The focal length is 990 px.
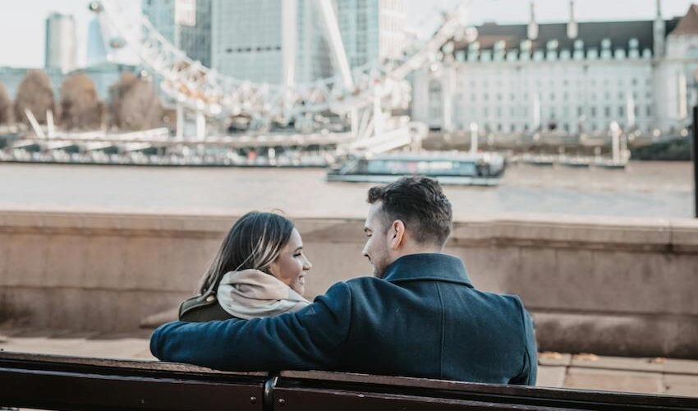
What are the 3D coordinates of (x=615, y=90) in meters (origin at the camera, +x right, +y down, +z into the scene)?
(17.95, -7.72, 66.94)

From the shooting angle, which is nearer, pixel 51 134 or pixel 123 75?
pixel 51 134

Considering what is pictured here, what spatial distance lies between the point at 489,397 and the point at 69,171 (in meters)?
38.5

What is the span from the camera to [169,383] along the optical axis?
139 centimetres

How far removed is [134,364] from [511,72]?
222 feet

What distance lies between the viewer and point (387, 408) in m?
1.31

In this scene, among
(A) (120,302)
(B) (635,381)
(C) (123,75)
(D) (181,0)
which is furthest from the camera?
(C) (123,75)

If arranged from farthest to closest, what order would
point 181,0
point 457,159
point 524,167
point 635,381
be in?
point 524,167, point 181,0, point 457,159, point 635,381

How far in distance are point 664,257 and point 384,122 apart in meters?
39.7

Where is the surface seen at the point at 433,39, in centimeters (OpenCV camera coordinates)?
(273, -531, 3188)

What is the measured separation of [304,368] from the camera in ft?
4.64

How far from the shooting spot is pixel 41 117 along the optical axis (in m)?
54.1

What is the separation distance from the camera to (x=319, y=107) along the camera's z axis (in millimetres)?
39750

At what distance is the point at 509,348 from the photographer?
1489 mm

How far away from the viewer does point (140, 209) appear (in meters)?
4.12

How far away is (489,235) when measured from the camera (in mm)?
3738

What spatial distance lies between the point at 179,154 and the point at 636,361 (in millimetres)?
40378

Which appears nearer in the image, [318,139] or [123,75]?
[318,139]

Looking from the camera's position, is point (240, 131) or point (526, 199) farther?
point (240, 131)

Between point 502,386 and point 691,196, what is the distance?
908 inches

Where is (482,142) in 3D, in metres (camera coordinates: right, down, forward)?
(7.82, -3.68, 58.22)

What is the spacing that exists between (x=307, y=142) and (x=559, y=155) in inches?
730

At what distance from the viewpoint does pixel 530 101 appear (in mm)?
67188
